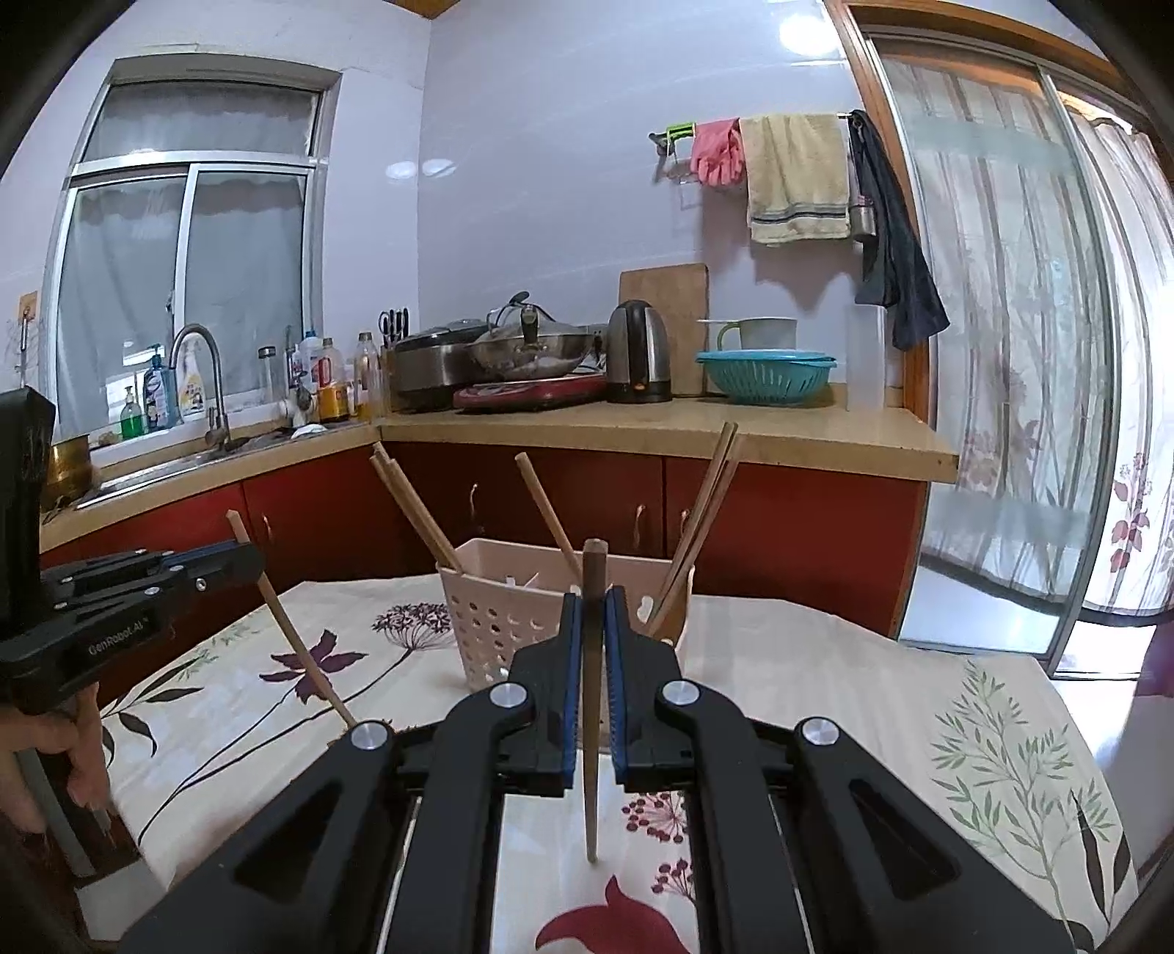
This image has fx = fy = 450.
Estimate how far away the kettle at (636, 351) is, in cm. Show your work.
Physical span ≈ 13.7 cm
Opposite edges: (606, 351), (669, 351)
Span in pixels = 669 − 606 = 63 px
Depth = focal length × physical span / span in pixels = 450 × 13.7 / 63 = 97.9 cm
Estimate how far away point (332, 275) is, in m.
1.283
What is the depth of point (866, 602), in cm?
52.3
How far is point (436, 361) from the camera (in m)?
1.093
